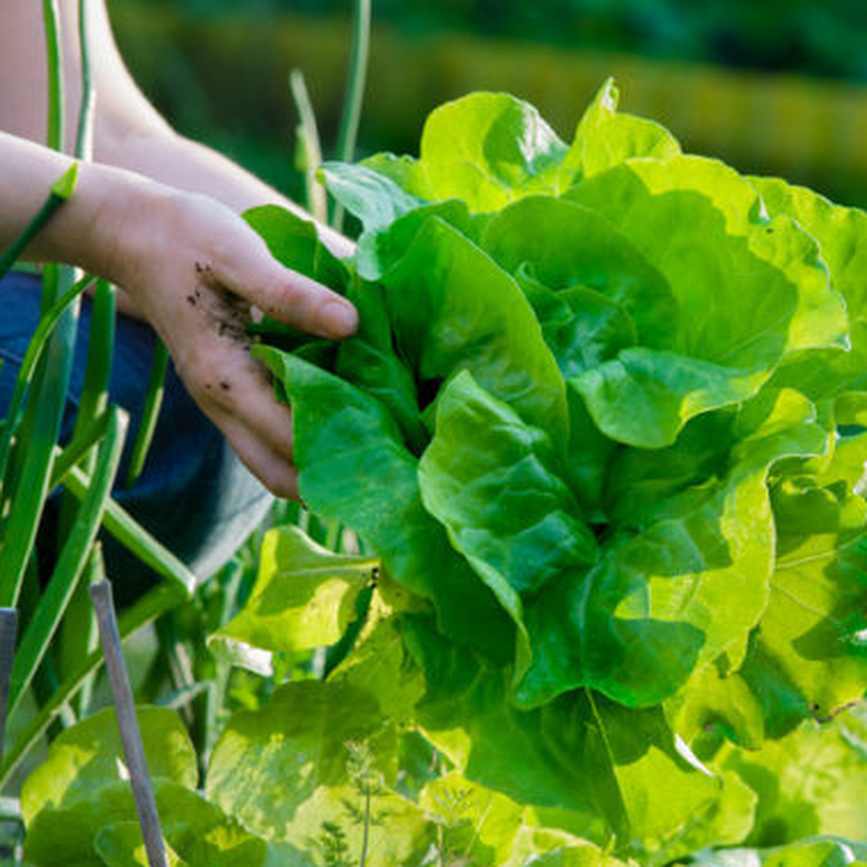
How far does the lettuce plant located at column 615, row 448 lie from the point of view of this shot? Measure in m.
approximately 1.27 m
Please report the distance between the lens and the garden stake located at column 147, row 806. Measure in m.
approximately 1.19 m
Distance of point column 370, row 863 from the lens? Measure in m.
approximately 1.38 m
